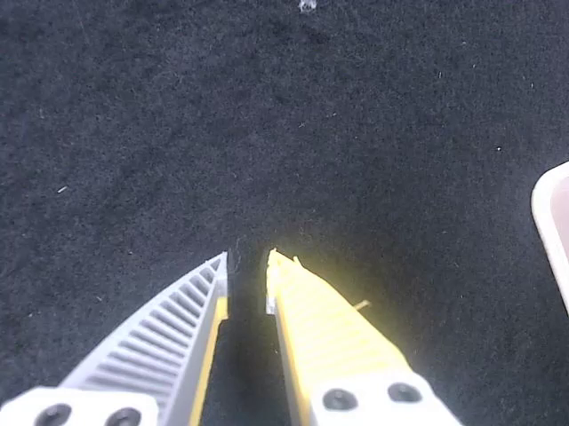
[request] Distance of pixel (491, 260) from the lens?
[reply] Approximately 189 millimeters.
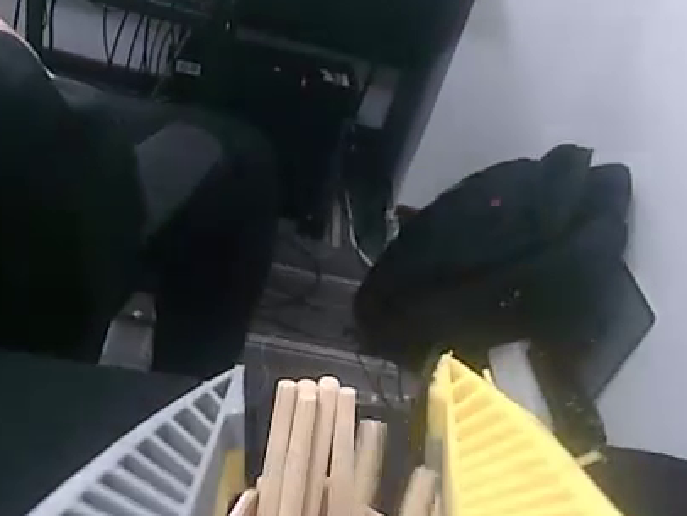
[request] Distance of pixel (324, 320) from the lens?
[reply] Approximately 1460 millimeters.
